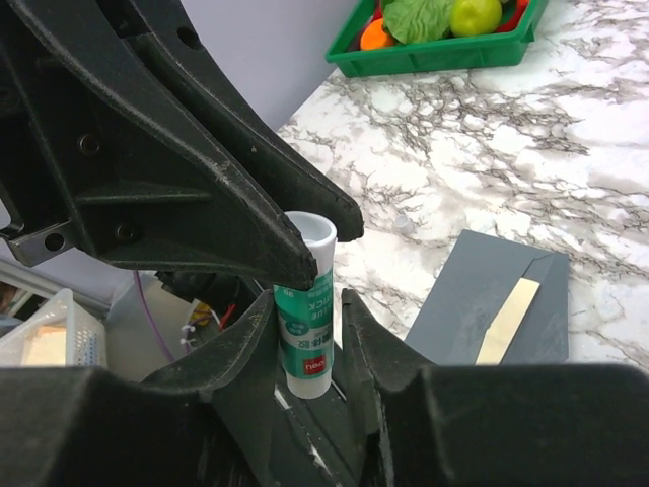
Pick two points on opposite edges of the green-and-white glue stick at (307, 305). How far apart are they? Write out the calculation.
Actual size ≈ 1.8 cm
Edges: (276, 304), (332, 306)
Apparent size = √((332 - 276)² + (306 - 304)²) = 56 px
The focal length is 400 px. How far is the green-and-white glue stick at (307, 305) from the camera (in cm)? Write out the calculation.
Depth = focal length · actual size / apparent size = 400 · 1.8 / 56 = 12.9 cm
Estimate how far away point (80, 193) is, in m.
0.124
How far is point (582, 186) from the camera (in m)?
0.455
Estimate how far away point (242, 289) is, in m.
0.645
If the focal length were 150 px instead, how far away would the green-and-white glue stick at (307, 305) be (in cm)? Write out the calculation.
Depth = focal length · actual size / apparent size = 150 · 1.8 / 56 = 4.8 cm
